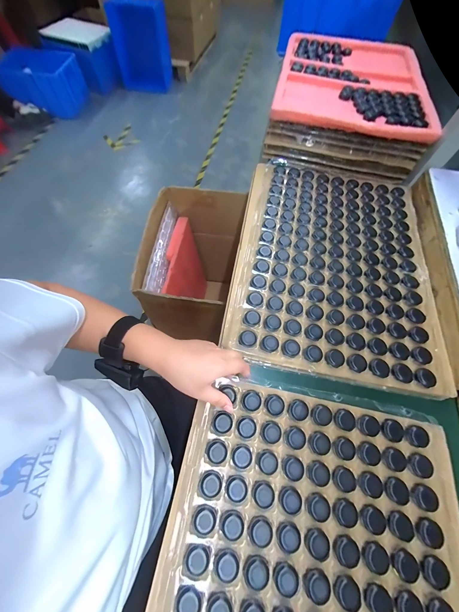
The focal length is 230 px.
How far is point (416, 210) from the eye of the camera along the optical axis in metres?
0.533

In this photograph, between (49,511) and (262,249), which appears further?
(262,249)

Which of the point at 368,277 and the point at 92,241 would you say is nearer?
the point at 368,277

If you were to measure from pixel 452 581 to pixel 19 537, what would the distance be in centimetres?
47.3

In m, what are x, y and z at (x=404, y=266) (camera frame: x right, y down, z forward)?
(0.355, -0.080, 0.468)

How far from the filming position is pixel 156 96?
6.739ft

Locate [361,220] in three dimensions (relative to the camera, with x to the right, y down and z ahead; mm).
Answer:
(296, -193, 518)

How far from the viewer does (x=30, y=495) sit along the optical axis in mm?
159

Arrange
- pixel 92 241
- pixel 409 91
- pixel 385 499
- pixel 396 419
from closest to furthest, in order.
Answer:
pixel 385 499 < pixel 396 419 < pixel 409 91 < pixel 92 241

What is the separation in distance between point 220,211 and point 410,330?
2.185 ft

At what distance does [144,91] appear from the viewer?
200.4 cm

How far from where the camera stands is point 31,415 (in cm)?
17.1

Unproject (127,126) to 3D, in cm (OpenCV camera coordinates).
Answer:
(-88.2, -155.0, 200.1)

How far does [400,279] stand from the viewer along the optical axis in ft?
1.497

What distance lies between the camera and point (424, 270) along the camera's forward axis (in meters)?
0.464

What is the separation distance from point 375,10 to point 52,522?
4.677 ft

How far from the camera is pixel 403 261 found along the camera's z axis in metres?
0.474

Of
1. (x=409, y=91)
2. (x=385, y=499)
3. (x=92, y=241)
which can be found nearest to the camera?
(x=385, y=499)

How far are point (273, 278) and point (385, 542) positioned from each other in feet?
1.321

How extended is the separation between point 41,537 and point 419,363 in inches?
19.84

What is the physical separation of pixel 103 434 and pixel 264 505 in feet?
0.765

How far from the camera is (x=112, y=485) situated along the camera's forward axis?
0.693 ft

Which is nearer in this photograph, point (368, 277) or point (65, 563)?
point (65, 563)
